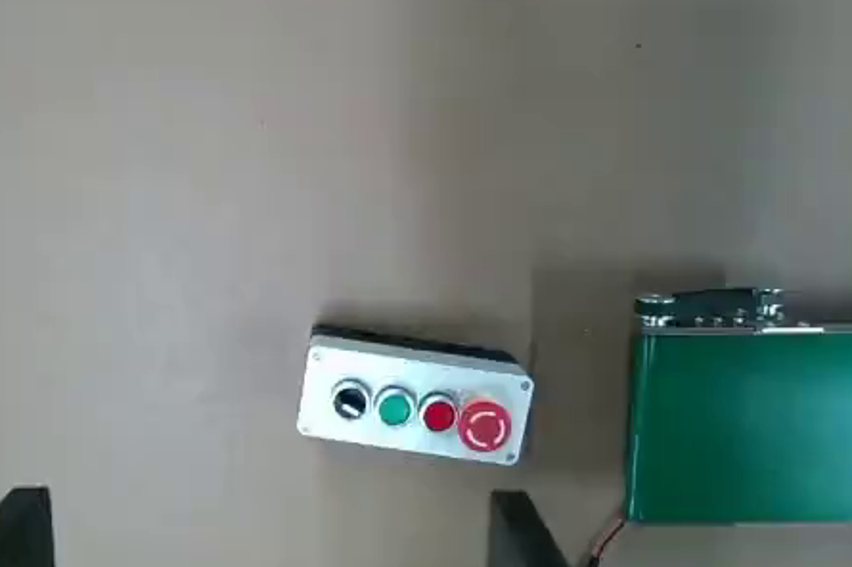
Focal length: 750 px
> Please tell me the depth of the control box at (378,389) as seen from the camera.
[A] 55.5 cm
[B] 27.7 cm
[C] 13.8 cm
A
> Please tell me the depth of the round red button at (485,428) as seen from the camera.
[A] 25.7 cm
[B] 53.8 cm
B
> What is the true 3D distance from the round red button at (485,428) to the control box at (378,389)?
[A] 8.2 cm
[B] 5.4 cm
A
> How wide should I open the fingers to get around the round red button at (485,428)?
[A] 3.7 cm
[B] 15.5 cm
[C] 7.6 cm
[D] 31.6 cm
A
